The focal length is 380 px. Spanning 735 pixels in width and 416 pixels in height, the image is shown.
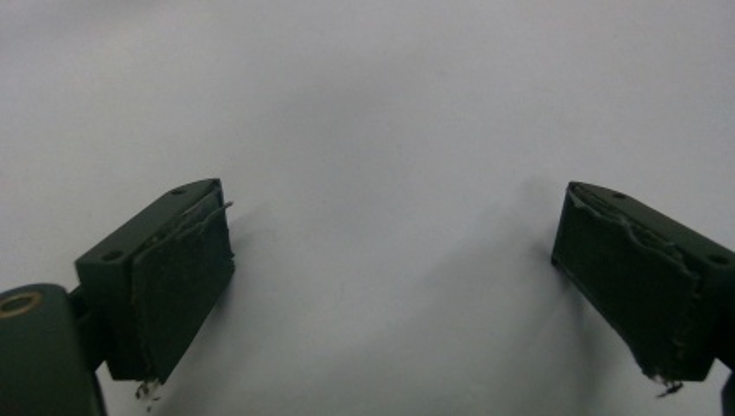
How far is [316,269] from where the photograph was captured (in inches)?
3.77

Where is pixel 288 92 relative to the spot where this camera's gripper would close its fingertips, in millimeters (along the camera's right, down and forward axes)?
(-35, -43, 8)

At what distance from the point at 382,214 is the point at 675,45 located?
0.128 metres

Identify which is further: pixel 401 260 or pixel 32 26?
pixel 32 26

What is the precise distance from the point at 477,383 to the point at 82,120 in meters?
0.133

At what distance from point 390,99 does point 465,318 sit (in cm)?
7.0

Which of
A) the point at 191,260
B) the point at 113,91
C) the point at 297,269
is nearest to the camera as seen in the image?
the point at 191,260

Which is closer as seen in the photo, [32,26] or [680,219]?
[680,219]

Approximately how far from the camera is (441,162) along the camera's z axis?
0.111 metres

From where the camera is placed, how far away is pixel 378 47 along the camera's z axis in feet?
0.427

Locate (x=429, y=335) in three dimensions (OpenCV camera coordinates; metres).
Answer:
(0.015, 0.031, 0.090)

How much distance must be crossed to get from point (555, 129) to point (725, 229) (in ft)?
0.174

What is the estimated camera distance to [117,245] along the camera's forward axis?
6.2cm

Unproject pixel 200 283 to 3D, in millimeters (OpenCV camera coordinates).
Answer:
(-33, 15, 75)

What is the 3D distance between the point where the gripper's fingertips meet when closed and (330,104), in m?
0.045

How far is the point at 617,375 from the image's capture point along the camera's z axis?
3.49 inches

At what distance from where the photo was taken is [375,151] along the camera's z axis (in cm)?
11.2

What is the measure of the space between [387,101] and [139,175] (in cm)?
7.7

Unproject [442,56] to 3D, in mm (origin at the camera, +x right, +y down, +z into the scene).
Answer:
(27, -52, 130)

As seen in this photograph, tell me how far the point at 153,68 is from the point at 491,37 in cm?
11.7

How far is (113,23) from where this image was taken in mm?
131

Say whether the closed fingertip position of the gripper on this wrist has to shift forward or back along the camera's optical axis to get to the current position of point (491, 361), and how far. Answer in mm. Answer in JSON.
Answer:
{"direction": "back", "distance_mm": 25}

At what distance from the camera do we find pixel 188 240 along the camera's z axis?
7.2cm

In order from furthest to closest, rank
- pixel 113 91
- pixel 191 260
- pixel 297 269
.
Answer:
pixel 113 91 → pixel 297 269 → pixel 191 260

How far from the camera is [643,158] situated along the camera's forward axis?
114 millimetres

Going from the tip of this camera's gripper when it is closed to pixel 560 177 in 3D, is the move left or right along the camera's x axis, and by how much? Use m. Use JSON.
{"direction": "right", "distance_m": 0.047}
